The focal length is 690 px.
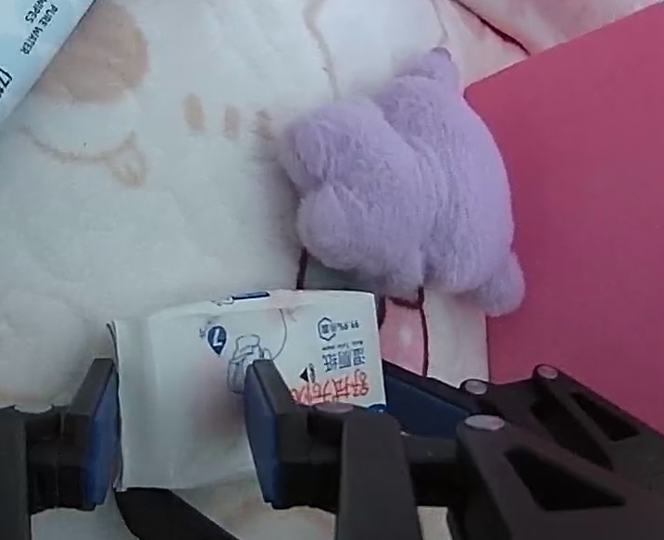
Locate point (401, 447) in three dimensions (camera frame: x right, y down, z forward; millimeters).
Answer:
(10, 25, 96)

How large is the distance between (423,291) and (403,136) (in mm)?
64

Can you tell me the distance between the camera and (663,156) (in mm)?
239

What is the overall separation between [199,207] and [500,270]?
0.390ft

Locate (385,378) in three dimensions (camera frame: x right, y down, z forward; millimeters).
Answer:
(16, 32, 203)

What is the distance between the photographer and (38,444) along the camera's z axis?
10.0 centimetres

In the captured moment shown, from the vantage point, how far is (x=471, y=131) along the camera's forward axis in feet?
0.778

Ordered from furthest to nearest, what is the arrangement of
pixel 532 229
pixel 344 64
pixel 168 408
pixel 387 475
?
pixel 532 229
pixel 344 64
pixel 168 408
pixel 387 475

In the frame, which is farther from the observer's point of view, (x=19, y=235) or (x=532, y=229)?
(x=532, y=229)

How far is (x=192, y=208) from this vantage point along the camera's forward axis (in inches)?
7.45

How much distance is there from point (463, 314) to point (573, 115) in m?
0.093

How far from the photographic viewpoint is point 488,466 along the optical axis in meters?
0.091

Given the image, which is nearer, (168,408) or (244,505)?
(168,408)

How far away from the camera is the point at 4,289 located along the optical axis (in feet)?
0.476

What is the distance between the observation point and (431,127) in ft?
0.736

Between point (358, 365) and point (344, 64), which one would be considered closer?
point (358, 365)

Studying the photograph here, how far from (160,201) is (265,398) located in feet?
0.253

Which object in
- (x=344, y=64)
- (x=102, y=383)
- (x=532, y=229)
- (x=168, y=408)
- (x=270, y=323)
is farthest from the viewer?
(x=532, y=229)

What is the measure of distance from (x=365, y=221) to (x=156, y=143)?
63 millimetres

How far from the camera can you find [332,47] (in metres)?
0.241

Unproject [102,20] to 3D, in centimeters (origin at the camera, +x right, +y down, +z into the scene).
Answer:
(-6.2, -7.0, 17.6)

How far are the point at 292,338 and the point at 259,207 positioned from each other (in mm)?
47

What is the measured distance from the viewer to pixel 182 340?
152 mm
